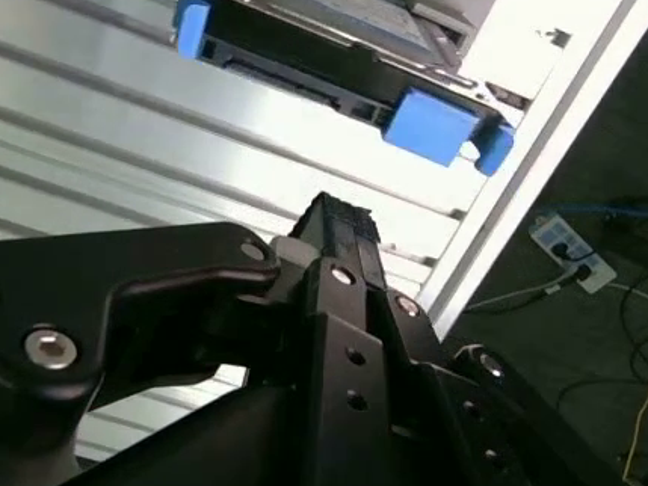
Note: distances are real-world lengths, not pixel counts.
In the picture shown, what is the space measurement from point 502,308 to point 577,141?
1.415ft

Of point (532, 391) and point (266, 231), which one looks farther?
point (266, 231)

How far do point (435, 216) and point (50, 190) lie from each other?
25.4 cm

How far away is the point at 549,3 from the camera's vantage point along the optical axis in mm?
334

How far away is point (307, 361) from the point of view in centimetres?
9.3

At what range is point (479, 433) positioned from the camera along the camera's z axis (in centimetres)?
9.1

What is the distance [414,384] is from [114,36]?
0.303 m

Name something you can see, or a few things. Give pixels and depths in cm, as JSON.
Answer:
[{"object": "disk", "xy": [330, 32], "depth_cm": 19.3}]

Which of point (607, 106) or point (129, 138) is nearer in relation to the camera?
point (129, 138)

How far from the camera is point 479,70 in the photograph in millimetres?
351

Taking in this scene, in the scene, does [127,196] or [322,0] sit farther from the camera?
[127,196]

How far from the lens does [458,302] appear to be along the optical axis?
43.1cm

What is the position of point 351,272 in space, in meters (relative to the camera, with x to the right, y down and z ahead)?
(0.006, 0.006, 0.128)

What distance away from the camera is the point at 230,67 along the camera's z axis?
198 mm

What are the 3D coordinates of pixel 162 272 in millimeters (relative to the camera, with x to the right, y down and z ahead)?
(-26, 5, 95)

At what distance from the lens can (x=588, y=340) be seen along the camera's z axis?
4.927 feet

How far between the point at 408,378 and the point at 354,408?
0.026 meters

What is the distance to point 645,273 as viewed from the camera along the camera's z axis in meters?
1.403
